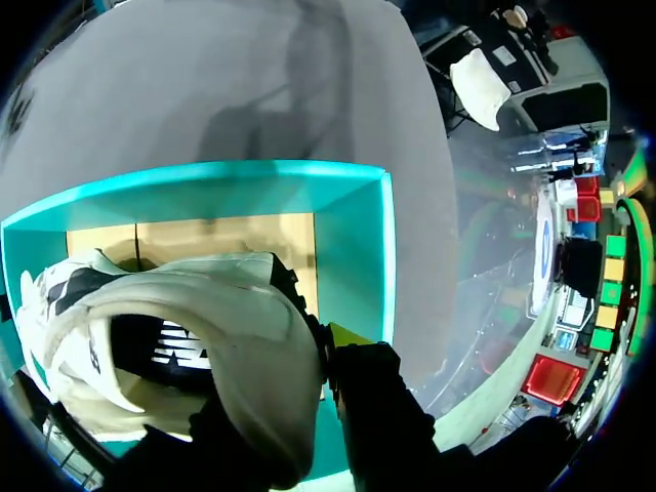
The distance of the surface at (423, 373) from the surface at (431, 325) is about 12 centimeters.
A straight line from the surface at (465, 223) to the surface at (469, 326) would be 97 centimeters long.
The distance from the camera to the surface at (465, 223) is 143 centimeters.
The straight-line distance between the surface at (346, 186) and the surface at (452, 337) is 192 centimeters.
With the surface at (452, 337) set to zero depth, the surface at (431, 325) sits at -113 centimeters.
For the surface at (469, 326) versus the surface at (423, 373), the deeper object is the surface at (469, 326).
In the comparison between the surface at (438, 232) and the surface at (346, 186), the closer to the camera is the surface at (346, 186).
